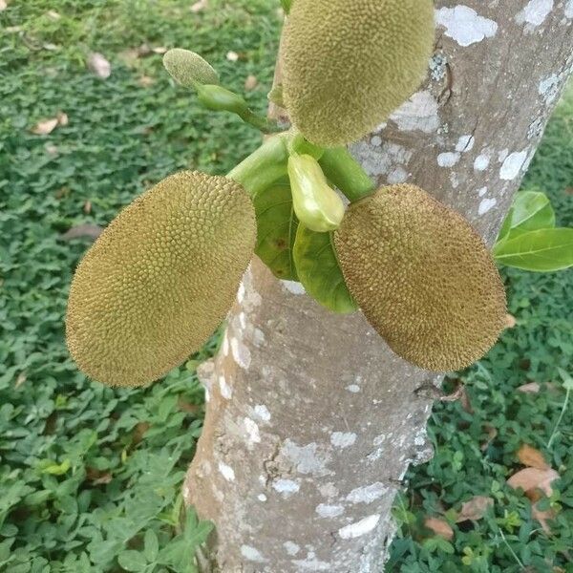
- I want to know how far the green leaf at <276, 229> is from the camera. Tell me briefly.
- Close to 39.1 inches.
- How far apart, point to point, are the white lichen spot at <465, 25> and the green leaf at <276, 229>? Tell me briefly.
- ~9.6 inches
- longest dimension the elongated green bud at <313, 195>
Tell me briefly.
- About 2.5 inches.
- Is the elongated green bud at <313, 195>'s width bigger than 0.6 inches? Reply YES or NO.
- YES
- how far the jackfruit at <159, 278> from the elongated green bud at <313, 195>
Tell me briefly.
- About 5.2 inches apart.
